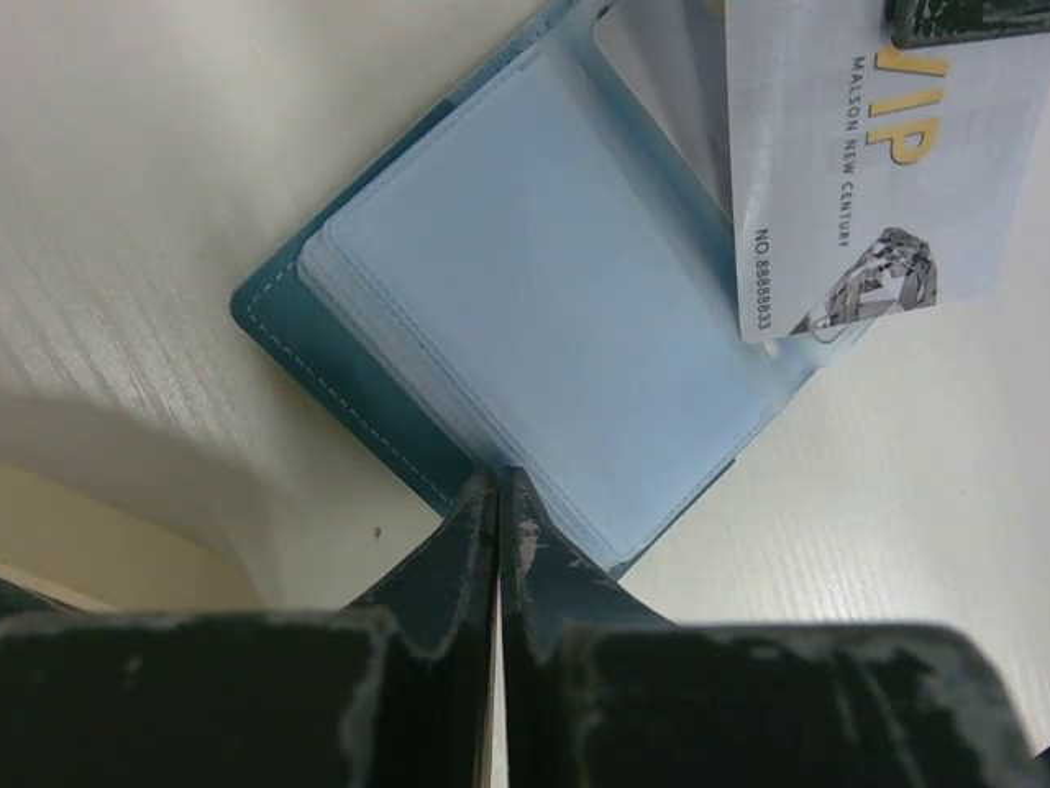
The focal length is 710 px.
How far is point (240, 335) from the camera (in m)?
0.137
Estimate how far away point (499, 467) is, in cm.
14.6
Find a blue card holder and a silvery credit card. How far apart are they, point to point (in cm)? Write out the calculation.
Blue card holder: pixel (281, 312), depth ≈ 13.0 cm
Silvery credit card: pixel (881, 135), depth ≈ 13.2 cm
Gap across the image ≈ 11.7 cm
Depth gap = 13.2 - 13.0 = 0.2 cm
Straight-line distance = √(gap across the image² + depth gap²) = √(11.7² + 0.2²) = 11.7 cm
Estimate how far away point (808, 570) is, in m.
0.186
